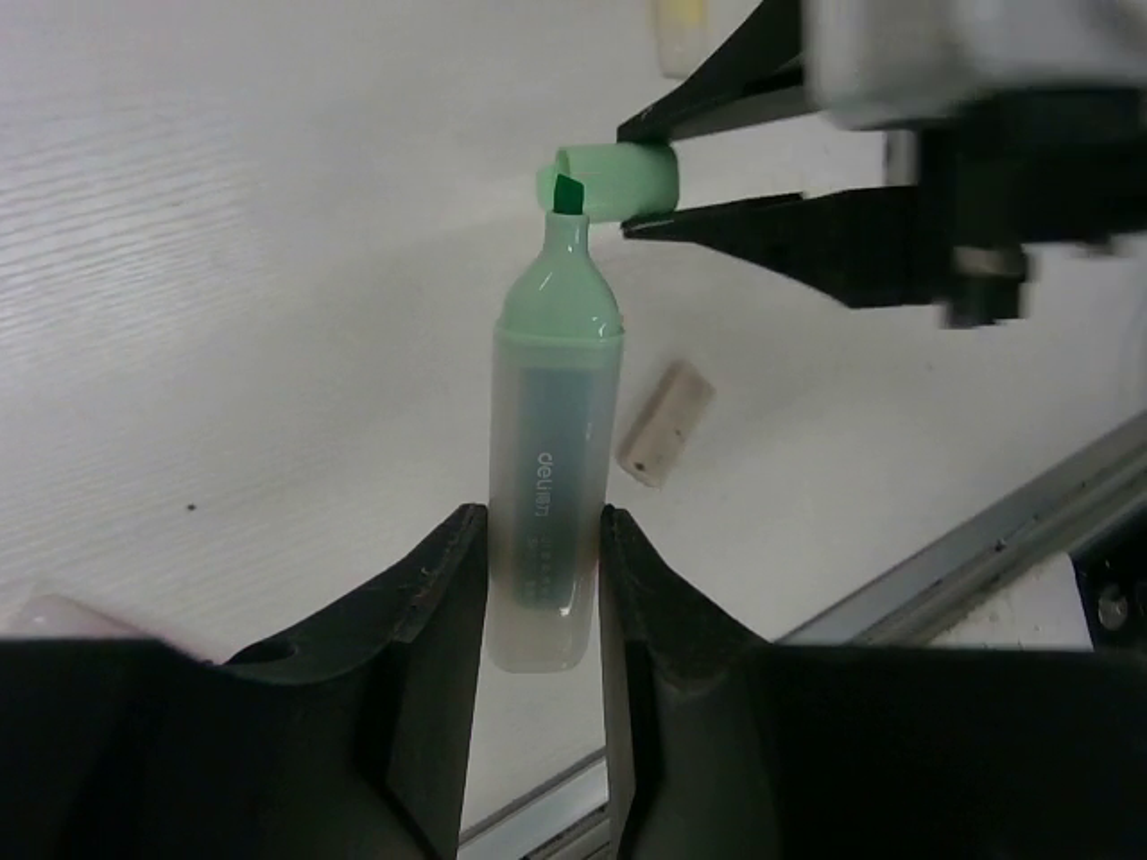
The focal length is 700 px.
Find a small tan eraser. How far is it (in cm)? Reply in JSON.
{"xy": [658, 434], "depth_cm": 30.7}
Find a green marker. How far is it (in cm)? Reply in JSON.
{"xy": [560, 326], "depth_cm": 12.1}
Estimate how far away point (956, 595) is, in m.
0.41
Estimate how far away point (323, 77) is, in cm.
26.2
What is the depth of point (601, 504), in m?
0.14
